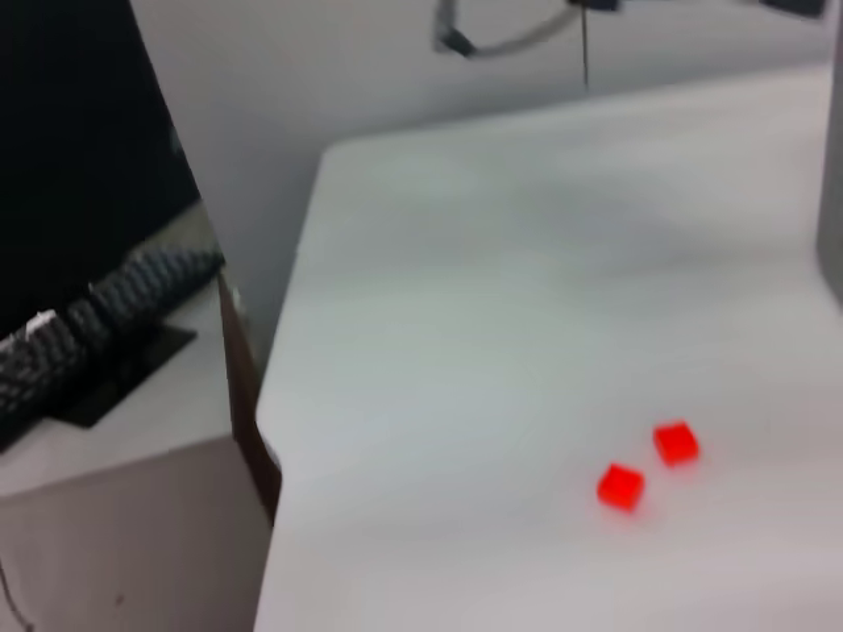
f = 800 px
To head to the red blocks, should the keyboard near (x=120, y=303) move down or up in the image? -> Down
Moving the red blocks toward the keyboard near (x=120, y=303): is that a move to the left or to the right in this view? -> Left
Is the keyboard near (x=120, y=303) positioned nearer to the camera than the red blocks, or farther away from it? Answer with closer or farther. -> Farther
Is a gripper opening of 0.7 cm wide enough to fit around one of the red blocks? -> Nope
